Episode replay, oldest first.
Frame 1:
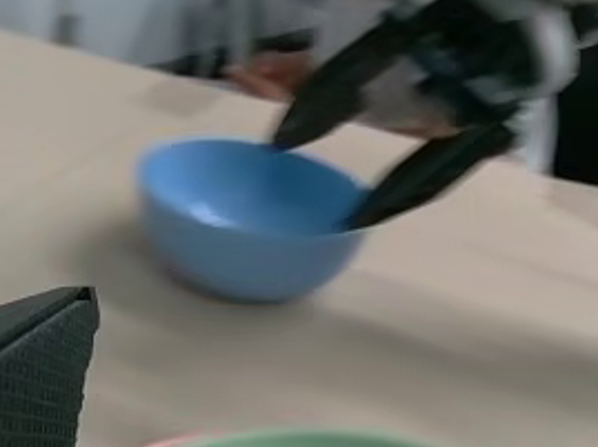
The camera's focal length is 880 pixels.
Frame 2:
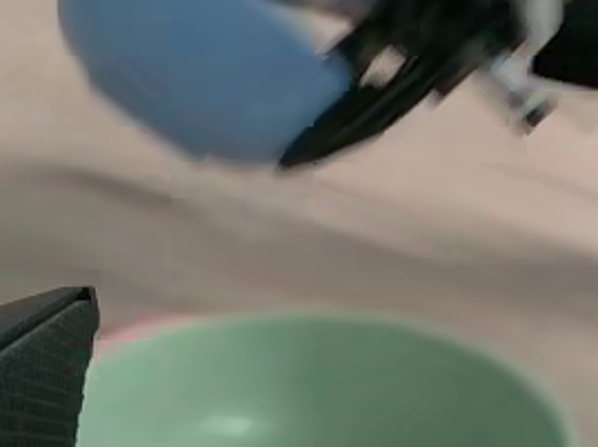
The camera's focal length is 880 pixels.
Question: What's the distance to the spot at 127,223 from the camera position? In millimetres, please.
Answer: Around 401 millimeters.

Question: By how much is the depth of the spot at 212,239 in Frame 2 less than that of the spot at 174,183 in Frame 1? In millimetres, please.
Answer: 86 millimeters.

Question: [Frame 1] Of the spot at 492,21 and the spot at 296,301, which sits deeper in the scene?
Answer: The spot at 296,301.

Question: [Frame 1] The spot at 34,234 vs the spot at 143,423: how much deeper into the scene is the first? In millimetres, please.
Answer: Around 132 millimeters.

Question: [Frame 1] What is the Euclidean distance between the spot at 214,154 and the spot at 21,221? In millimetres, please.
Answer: Around 115 millimeters.

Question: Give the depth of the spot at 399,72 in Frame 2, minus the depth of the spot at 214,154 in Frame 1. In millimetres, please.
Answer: -164 millimeters.

